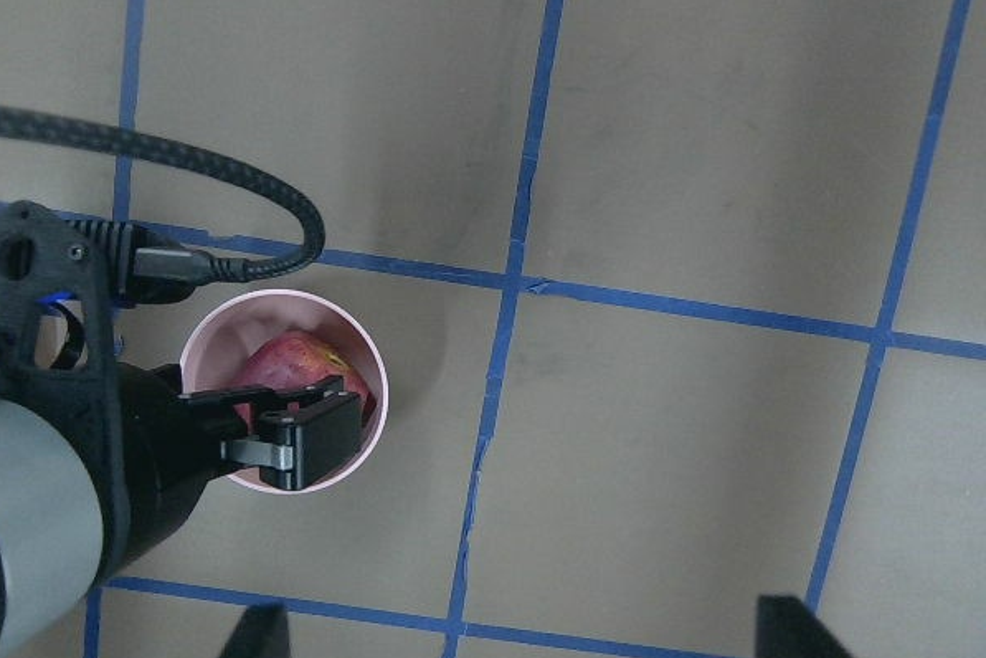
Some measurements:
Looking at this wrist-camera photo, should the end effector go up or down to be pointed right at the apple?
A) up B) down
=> A)
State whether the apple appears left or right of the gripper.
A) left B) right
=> A)
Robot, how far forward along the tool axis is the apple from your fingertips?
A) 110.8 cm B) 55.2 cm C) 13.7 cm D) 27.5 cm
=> D)
